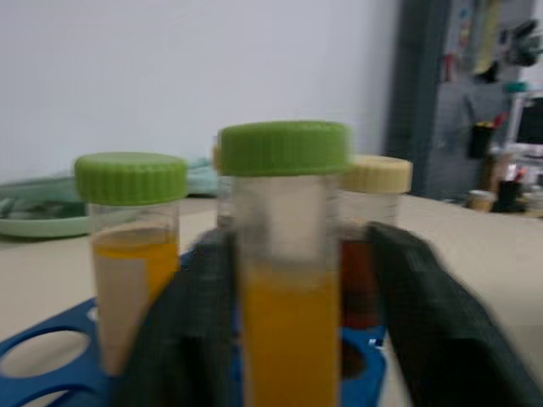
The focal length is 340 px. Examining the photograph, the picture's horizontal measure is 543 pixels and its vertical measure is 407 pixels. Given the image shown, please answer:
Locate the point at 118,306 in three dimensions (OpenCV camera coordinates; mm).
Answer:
(-52, 35, 113)

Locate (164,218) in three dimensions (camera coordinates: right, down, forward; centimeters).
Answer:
(-3.5, 0.4, 10.8)

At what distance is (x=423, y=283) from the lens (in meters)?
0.069

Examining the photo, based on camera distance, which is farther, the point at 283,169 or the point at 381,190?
the point at 381,190

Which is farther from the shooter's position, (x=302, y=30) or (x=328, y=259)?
(x=302, y=30)

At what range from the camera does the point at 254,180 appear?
0.086 meters

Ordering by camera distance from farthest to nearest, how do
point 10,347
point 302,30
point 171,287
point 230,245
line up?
point 302,30 → point 10,347 → point 230,245 → point 171,287

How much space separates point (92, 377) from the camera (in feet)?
0.392

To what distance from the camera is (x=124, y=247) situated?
0.352 feet

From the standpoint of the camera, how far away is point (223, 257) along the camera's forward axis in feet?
0.294

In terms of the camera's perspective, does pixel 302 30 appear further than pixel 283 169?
Yes

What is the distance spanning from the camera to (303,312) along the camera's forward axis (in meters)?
0.092

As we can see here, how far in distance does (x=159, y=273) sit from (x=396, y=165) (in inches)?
3.84

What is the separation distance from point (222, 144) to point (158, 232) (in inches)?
1.47

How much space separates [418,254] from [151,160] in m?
0.083

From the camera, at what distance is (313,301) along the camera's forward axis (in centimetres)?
9.2

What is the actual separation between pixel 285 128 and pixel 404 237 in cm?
4.0

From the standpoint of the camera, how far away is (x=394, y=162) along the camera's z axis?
136 mm

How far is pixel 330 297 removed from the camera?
9.5 centimetres

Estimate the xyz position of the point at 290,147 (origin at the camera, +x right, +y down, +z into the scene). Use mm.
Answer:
(4, -14, 80)

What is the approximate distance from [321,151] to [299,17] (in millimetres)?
838

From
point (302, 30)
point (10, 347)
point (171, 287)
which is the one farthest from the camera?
point (302, 30)
